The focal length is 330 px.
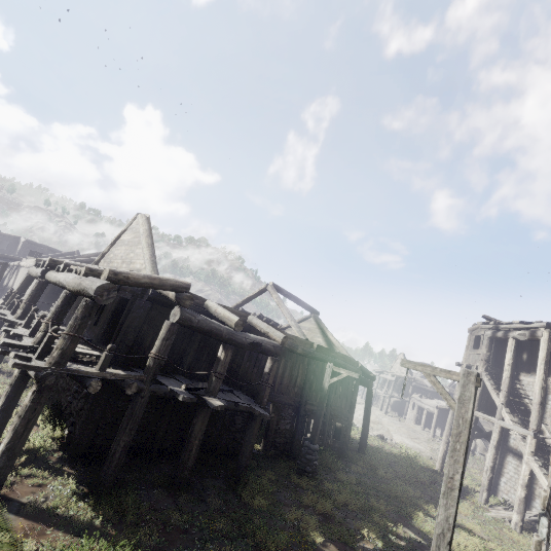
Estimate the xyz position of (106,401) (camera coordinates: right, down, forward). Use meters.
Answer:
(-5.36, 4.00, 10.19)

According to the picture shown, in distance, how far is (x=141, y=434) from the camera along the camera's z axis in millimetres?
11065

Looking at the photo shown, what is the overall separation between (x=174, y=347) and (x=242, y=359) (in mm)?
3184

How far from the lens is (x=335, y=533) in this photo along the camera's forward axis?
394 inches

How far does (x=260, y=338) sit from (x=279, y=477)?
576 centimetres

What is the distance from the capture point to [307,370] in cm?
1710

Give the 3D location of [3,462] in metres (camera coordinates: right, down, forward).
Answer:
(-5.92, 4.07, 6.93)

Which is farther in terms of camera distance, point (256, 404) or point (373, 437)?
point (373, 437)

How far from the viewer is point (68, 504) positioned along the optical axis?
7388 millimetres

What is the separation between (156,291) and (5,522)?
6.68 meters

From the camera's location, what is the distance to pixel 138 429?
11.0 m

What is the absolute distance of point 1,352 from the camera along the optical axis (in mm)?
8536

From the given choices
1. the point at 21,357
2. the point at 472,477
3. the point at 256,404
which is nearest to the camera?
the point at 21,357

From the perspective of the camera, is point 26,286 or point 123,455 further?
point 26,286

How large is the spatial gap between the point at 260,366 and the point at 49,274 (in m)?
9.38

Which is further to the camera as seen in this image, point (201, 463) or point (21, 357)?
point (201, 463)

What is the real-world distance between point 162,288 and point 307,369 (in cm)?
1007

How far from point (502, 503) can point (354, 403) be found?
29.0 ft

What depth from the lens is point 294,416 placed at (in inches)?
646

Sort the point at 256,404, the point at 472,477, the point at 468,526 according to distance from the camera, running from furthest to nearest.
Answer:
the point at 472,477 → the point at 468,526 → the point at 256,404

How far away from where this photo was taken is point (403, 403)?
4561 centimetres

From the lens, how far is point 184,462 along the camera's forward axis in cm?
984

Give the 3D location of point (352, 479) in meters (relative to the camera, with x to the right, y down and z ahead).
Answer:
(3.44, 9.34, 15.15)
